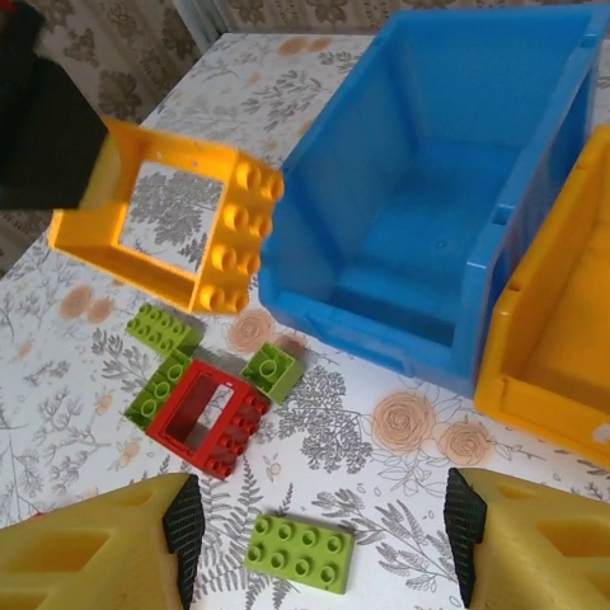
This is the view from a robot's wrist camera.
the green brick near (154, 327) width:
3.0 centimeters
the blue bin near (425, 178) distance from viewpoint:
42.2 centimeters
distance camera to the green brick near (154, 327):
41.8 centimeters
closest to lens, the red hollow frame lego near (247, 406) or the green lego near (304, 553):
The green lego
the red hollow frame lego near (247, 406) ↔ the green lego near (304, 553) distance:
10.1 centimeters
